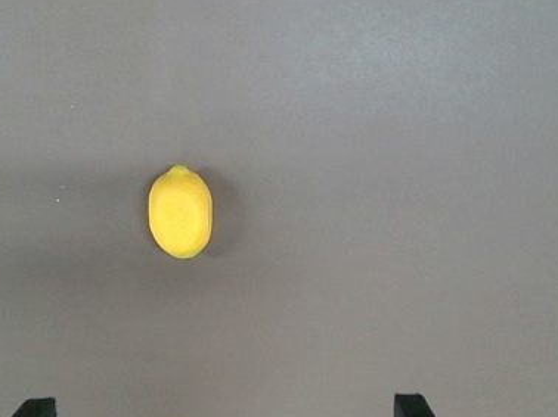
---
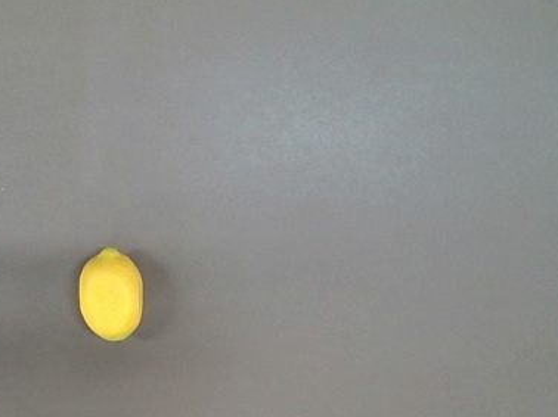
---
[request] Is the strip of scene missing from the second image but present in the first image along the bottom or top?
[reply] Bottom.
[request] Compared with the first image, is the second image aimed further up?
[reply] Yes.
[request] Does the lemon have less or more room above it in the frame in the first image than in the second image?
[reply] Less.
